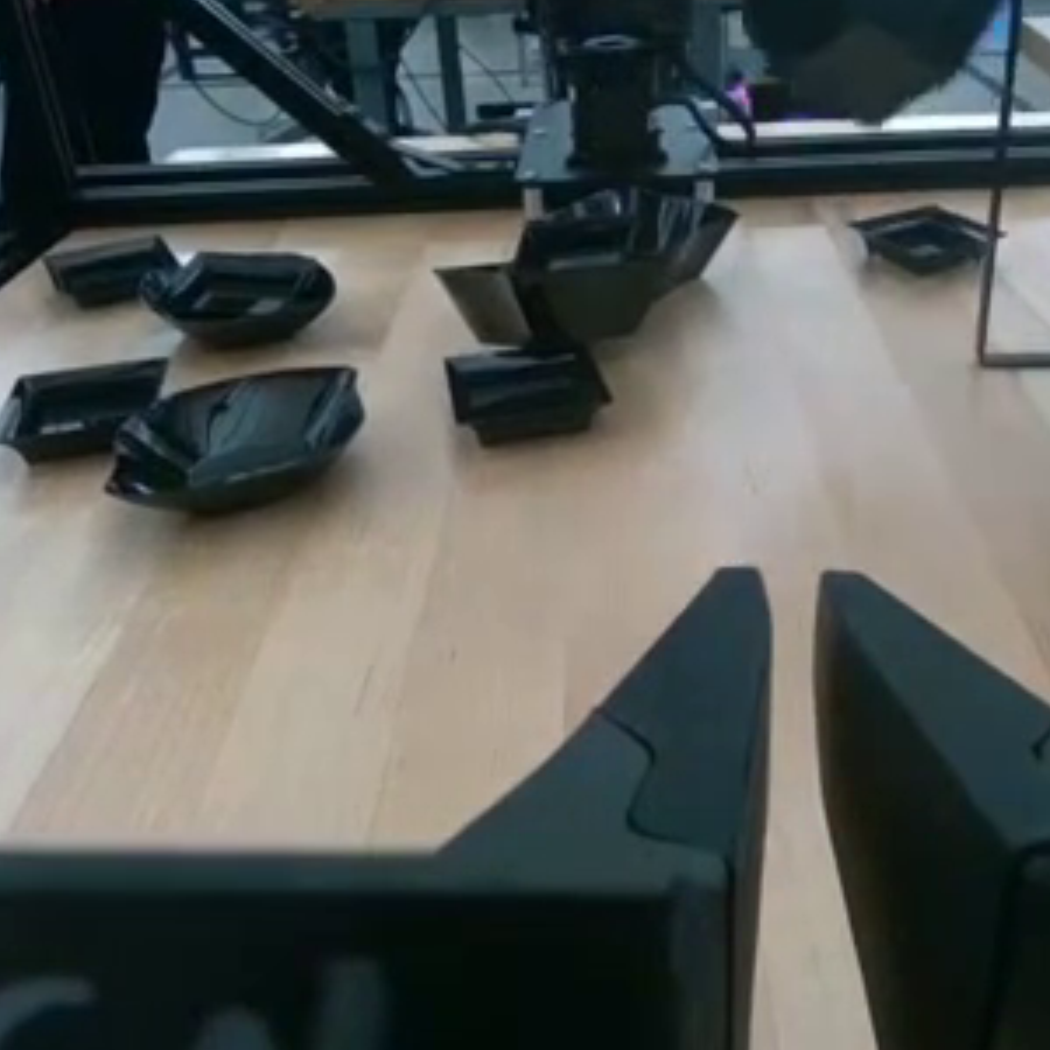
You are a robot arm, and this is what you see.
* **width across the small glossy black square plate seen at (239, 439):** 9.1 centimetres
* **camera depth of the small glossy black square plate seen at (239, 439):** 42.9 centimetres
